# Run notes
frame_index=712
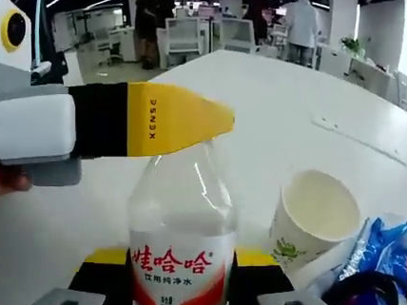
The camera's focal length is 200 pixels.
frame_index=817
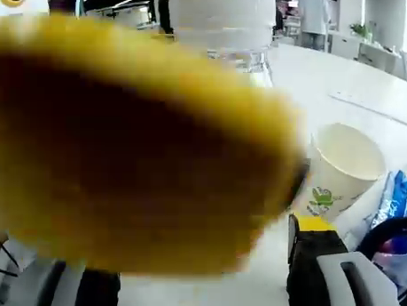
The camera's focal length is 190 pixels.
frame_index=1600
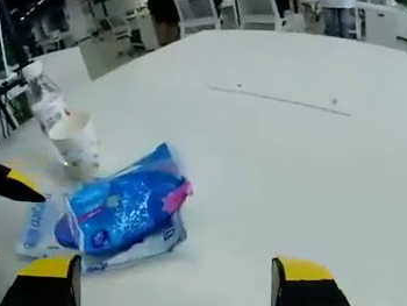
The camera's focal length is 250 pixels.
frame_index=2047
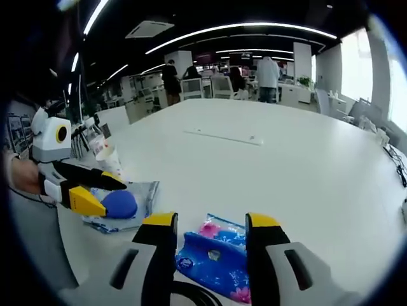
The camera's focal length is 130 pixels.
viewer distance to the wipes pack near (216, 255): 14 cm
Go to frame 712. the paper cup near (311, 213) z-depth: 15 cm
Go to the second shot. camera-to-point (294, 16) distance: 233 cm
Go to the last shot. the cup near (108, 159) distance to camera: 25 cm
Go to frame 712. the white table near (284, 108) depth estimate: 42 cm
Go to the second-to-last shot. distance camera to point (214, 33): 100 cm
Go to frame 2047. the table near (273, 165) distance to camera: 30 cm
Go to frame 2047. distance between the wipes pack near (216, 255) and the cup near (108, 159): 30 cm
